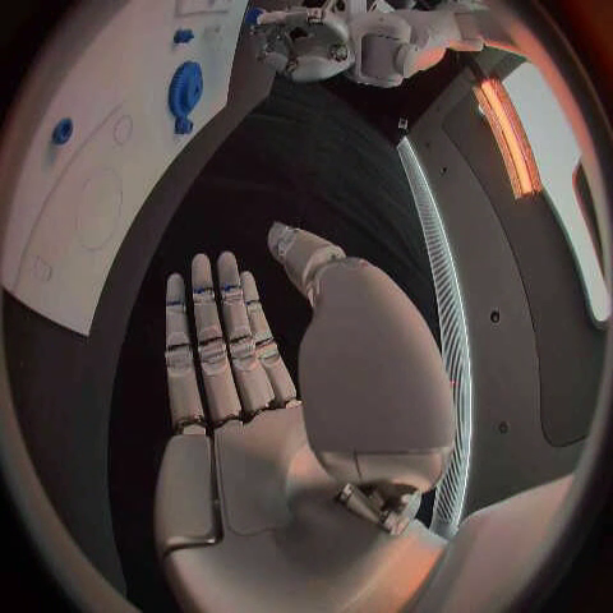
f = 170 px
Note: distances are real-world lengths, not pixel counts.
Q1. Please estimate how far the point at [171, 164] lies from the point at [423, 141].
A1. 2.589 m

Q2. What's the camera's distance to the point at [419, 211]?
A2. 1.406 m

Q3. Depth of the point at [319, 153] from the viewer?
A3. 0.864 m

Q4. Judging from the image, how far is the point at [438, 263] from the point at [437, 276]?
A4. 0.097 m

